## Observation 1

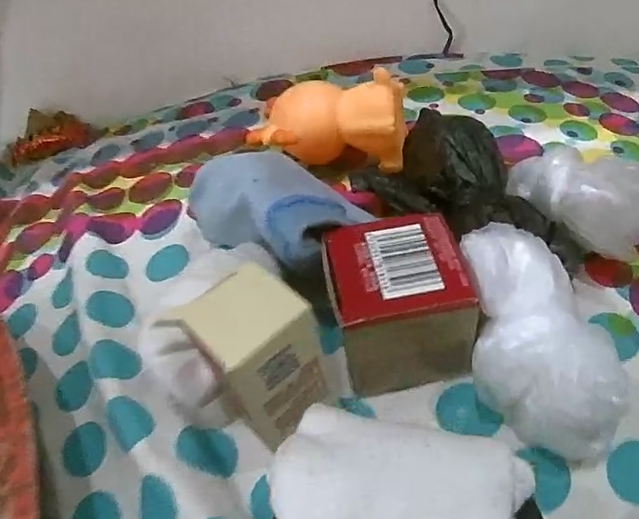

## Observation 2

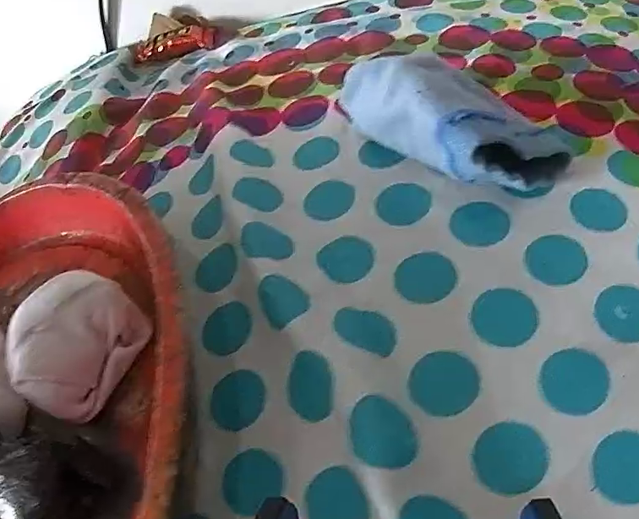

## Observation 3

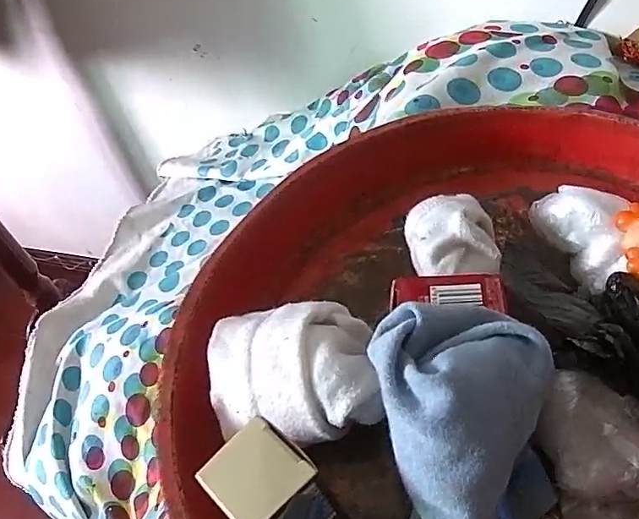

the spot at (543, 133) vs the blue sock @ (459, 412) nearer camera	The blue sock @ (459, 412).
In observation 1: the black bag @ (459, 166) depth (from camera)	22.2cm.
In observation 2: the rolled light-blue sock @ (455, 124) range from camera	17.2cm.
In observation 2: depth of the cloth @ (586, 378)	15.1cm.
